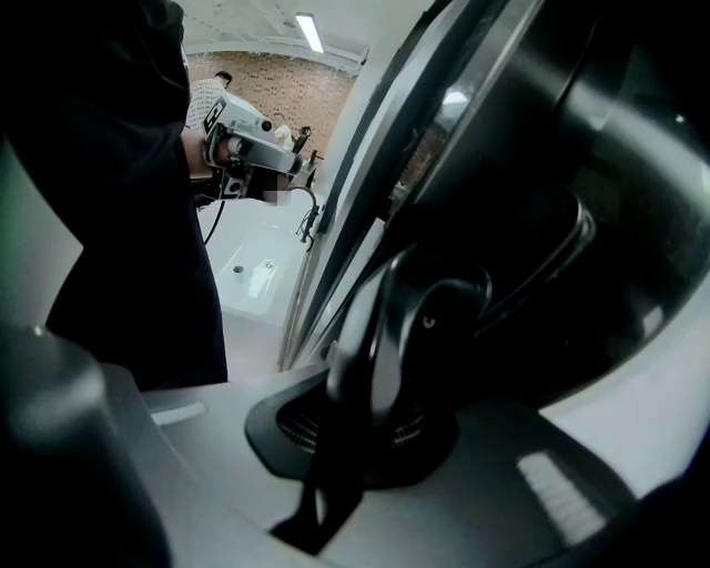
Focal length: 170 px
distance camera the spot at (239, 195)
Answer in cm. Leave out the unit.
21.1
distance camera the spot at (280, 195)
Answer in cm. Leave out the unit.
21.8
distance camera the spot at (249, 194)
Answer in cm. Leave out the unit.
21.7
